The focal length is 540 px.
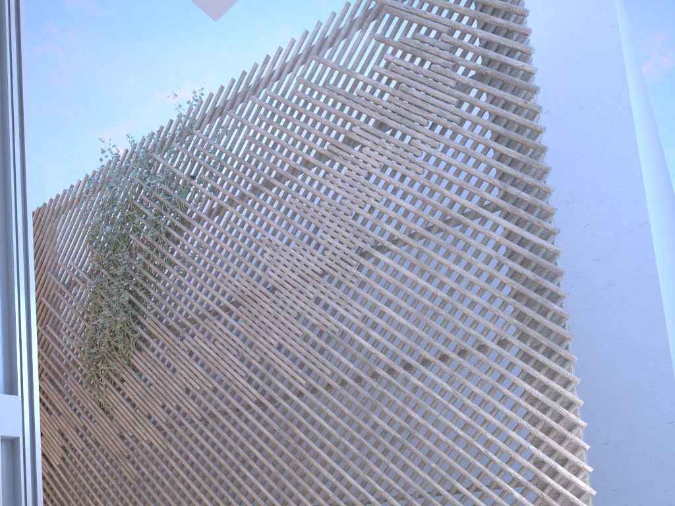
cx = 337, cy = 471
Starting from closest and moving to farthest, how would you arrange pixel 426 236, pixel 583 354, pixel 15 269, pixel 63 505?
pixel 15 269, pixel 426 236, pixel 583 354, pixel 63 505

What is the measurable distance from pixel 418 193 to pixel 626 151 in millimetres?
1492

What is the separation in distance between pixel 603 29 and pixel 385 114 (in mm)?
1678

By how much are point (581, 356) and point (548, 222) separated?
1084 millimetres

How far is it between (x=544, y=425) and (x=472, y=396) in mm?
413

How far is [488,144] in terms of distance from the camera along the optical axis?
2964 mm

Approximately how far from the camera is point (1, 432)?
6.86ft

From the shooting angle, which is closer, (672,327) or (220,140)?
(672,327)

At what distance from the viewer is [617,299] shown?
350 cm

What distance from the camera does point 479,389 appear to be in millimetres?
2937

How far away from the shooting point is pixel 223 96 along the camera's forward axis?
4.10 m

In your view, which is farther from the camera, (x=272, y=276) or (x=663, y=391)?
(x=272, y=276)

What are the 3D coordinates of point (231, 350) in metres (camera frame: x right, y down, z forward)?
(-0.76, -0.86, 3.88)

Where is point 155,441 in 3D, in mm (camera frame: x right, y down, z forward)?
(-1424, -229, 4254)

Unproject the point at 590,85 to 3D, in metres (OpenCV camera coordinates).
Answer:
(1.70, -2.58, 3.63)

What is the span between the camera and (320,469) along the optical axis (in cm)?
344

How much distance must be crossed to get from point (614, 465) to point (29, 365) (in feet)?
10.9

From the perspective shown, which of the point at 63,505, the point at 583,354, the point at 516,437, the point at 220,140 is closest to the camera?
the point at 516,437

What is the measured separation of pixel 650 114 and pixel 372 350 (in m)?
4.24

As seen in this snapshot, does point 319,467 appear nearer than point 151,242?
Yes

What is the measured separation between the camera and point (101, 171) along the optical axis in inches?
175

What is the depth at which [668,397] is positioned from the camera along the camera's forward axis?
332 centimetres

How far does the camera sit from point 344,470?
3.37 metres
